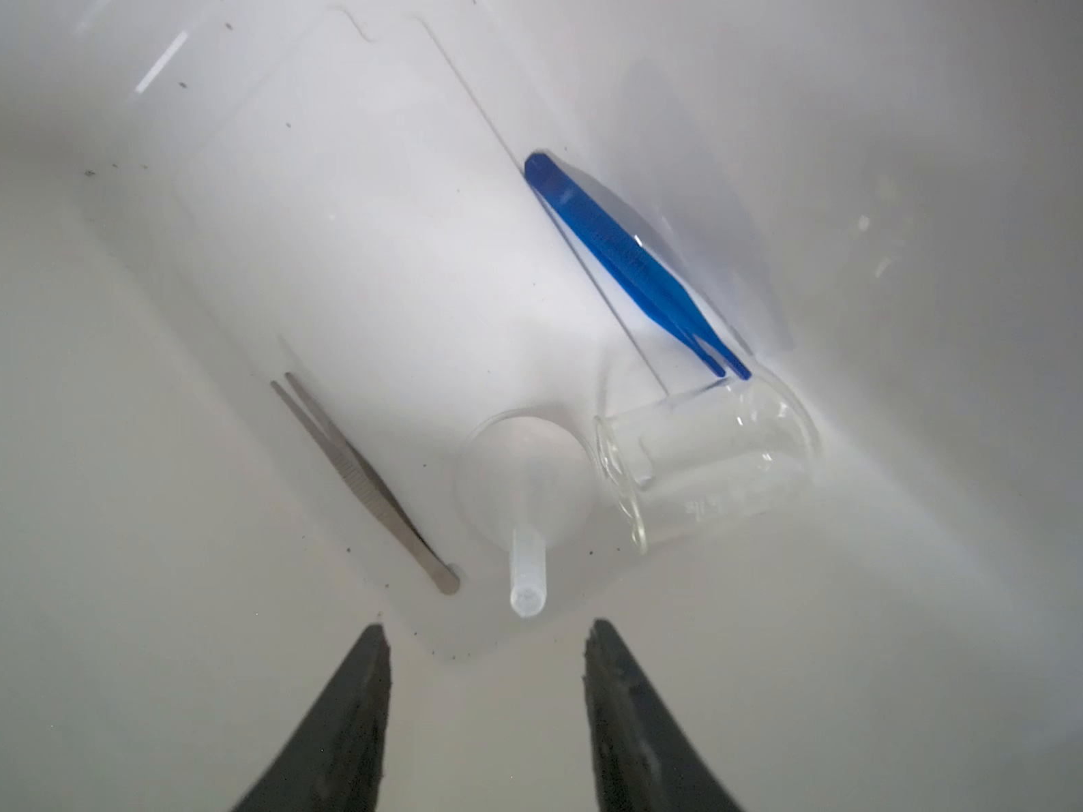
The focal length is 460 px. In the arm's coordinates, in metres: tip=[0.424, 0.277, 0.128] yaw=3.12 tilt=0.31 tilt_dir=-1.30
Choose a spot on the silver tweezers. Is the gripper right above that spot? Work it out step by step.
Silver tweezers: at (350, 464)
Spot straight below the gripper: (497, 470)
Gap right in the image ~ -0.067 m
Gap up in the image ~ 0.001 m
Image right, in the arm's axes = (cos(yaw), sin(yaw)) = (cos(3.12), sin(3.12)) = (-1.000, 0.022)
Image up, in the arm's axes = (-sin(yaw), cos(yaw)) = (-0.022, -1.000)
Move = gap right * image right + gap up * image up = -0.067 * (-1.000, 0.022) + 0.001 * (-0.022, -1.000) = (0.067, -0.002) m
Goal = tip + move = (0.424, 0.277) + (0.067, -0.002) = (0.491, 0.275) m
Length of the move = sqrt(0.067**2 + (-0.002)**2) = 0.067 m
Lined up (within 0.02 m)? 0.067 >= 0.02, so no
